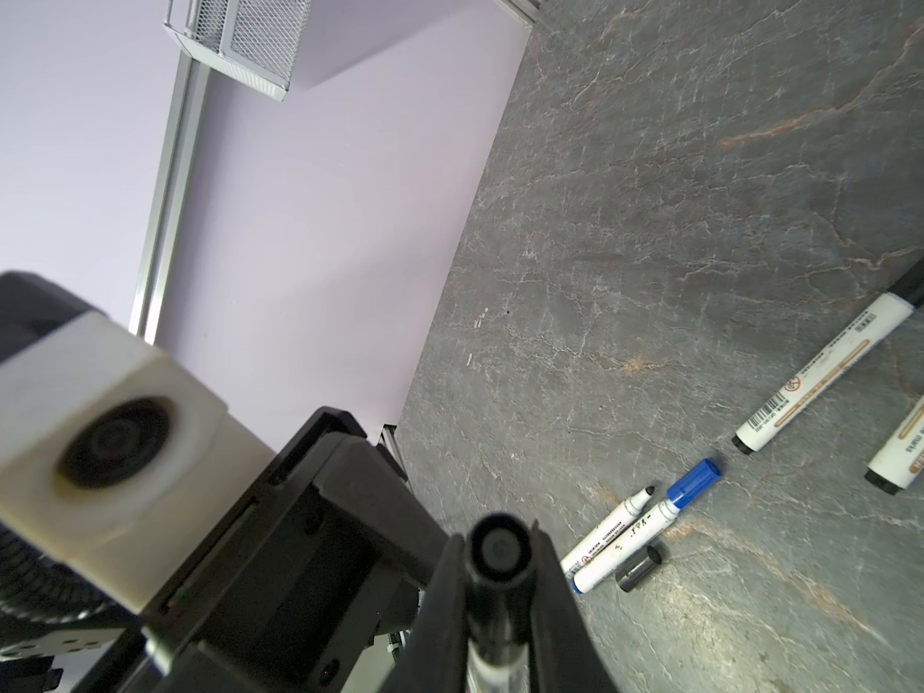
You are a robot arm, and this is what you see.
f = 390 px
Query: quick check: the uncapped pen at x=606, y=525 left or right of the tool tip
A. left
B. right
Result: B
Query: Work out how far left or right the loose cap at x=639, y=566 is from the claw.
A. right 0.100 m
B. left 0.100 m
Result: A
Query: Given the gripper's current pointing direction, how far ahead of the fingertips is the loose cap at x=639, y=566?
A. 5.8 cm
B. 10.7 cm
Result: B
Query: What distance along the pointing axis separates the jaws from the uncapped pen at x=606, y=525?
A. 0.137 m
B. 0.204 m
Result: A
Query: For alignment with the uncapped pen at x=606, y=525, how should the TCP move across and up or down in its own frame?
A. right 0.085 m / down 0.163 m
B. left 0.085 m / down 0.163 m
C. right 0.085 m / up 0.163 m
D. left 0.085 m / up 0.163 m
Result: A
